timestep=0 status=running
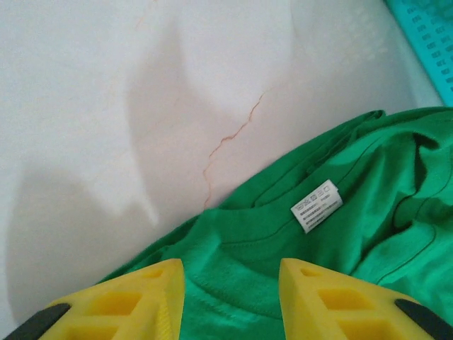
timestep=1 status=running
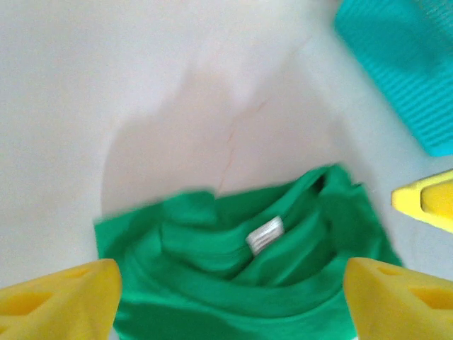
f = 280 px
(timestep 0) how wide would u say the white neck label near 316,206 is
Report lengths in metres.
0.019
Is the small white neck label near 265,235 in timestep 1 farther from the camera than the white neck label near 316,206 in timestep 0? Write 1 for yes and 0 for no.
1
